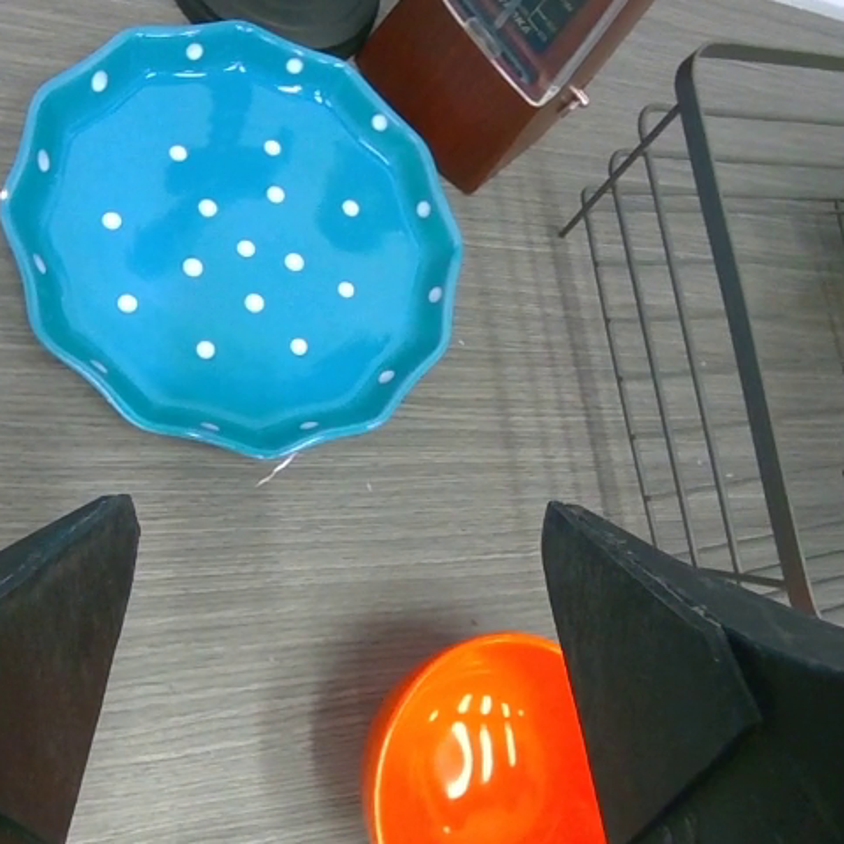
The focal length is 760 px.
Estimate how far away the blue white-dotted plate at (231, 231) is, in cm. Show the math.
Real span ≈ 19.2 cm
Edges: (7, 178), (454, 292)
Span in pixels = √((454 - 7)² + (292 - 178)²) = 461 px
Distance = focal length · real span / span in pixels = 760 · 19.2 / 461 = 31.7 cm
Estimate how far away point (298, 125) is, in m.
0.35
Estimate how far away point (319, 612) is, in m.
0.32
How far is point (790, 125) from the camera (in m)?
0.50
